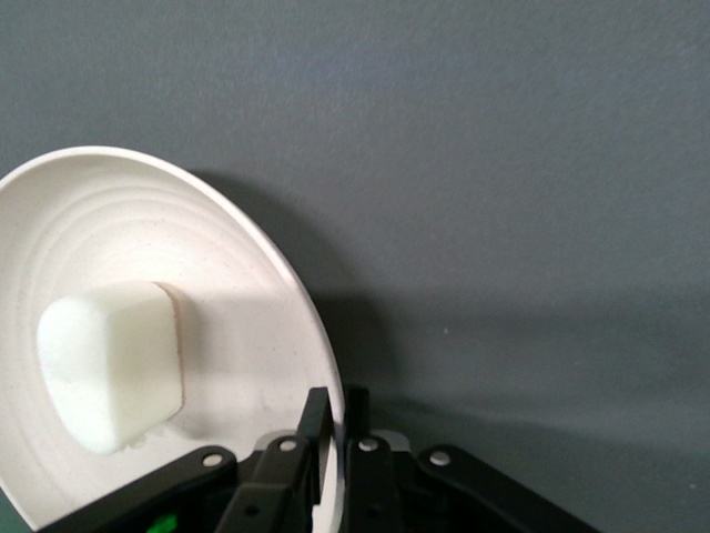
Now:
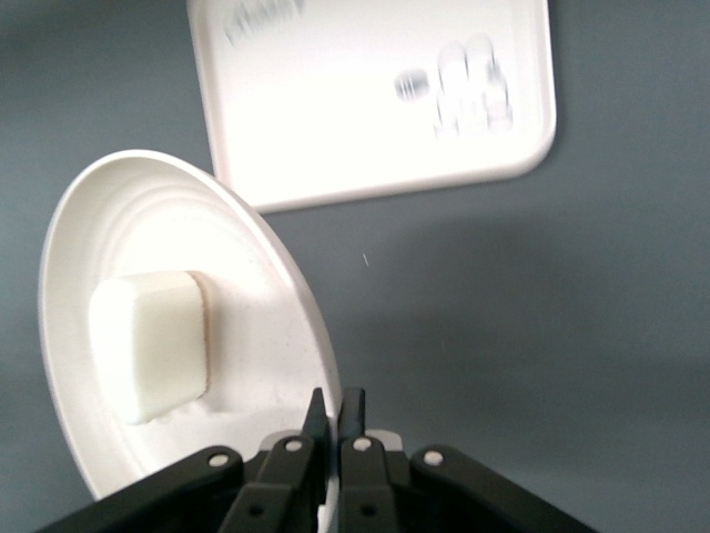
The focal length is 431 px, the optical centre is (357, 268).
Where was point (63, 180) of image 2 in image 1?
out of view
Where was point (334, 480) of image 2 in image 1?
moved
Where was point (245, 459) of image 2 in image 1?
moved
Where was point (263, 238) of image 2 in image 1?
moved
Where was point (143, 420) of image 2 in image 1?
moved
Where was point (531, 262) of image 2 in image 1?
out of view
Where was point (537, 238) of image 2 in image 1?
out of view
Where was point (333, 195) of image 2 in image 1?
out of view
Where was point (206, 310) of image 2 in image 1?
moved
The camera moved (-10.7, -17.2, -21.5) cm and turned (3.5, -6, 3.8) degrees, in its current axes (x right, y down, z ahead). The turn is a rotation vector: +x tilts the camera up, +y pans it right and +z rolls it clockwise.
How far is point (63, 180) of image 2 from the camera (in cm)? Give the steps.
Match in image 1: out of view, so can't triangulate
Depth by eye ≈ 53.0 cm
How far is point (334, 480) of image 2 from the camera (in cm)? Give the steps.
Match in image 1: it moved, so can't triangulate
Depth by eye ≈ 13.5 cm
